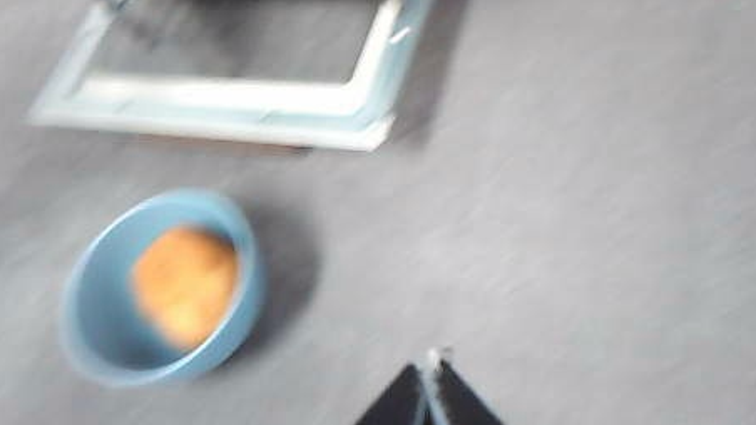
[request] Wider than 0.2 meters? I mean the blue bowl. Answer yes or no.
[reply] no
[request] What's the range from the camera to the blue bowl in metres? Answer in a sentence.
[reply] I'd say 0.463 meters.
